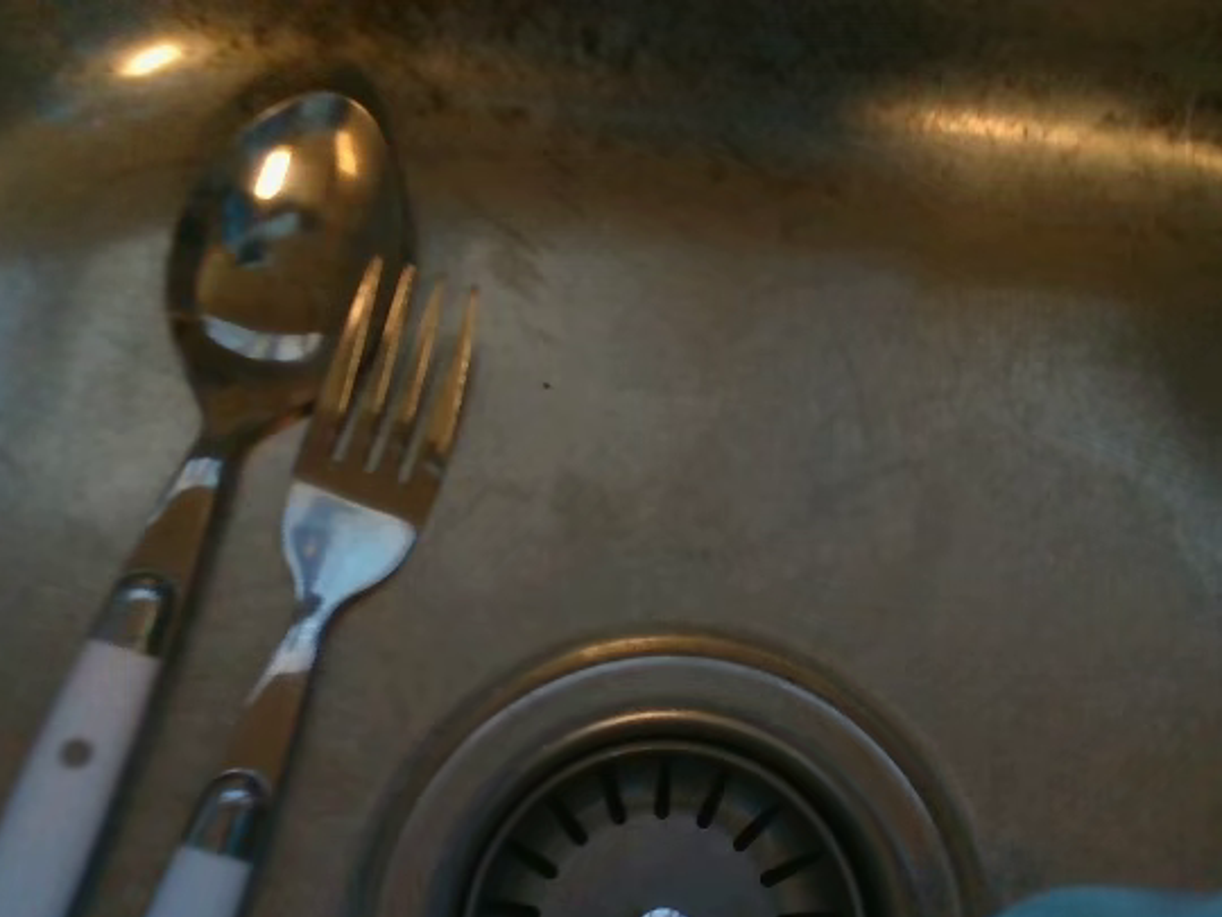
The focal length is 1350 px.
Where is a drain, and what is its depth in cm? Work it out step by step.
Position in the image: (664, 915)
Edge pixels: (363, 860), (974, 860)
Size in the image = 974 - 363 = 611 px
True size ≈ 11.9 cm
Distance = focal length × true size / size in the image = 1350 × 11.9 / 611 = 26.3 cm
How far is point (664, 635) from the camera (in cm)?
27.6
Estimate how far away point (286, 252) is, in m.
0.28
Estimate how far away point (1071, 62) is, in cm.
28.9
